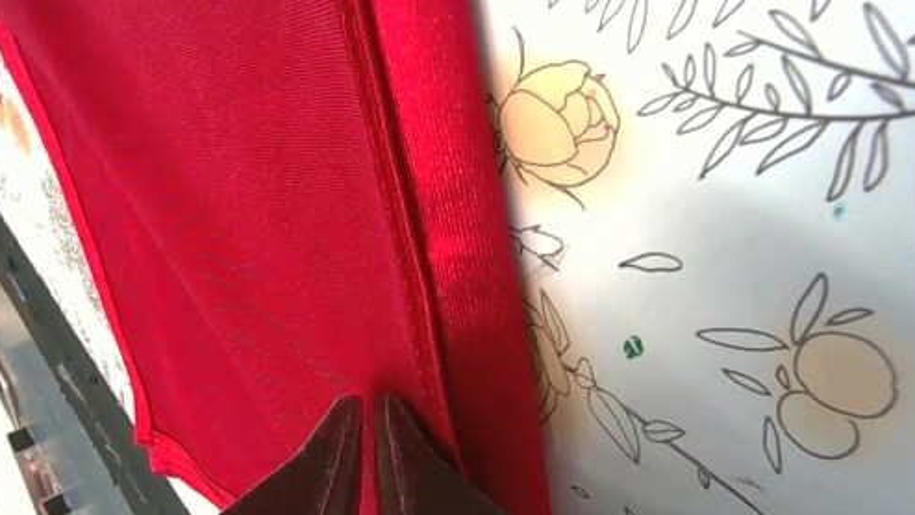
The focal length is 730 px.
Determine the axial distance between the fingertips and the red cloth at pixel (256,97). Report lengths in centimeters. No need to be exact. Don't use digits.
five centimetres

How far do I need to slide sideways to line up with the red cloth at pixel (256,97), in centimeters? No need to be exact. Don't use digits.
left by two centimetres

